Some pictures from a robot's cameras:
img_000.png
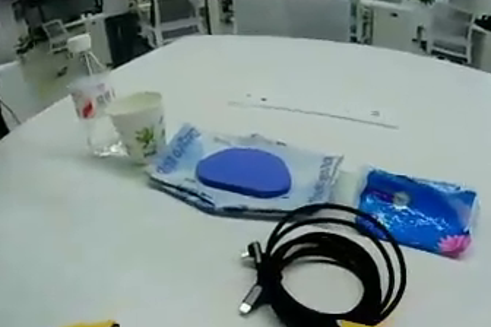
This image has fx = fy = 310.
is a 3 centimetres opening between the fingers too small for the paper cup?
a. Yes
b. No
a. Yes
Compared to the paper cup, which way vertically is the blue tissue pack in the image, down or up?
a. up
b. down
b. down
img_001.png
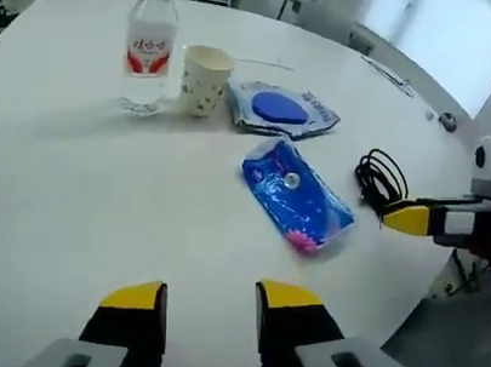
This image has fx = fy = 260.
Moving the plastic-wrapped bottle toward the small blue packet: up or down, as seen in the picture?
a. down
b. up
a. down
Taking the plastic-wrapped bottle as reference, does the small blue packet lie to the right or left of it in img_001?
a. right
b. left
a. right
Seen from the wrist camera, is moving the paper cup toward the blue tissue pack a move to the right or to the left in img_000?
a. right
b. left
a. right
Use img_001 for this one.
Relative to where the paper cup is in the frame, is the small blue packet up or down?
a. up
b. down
b. down
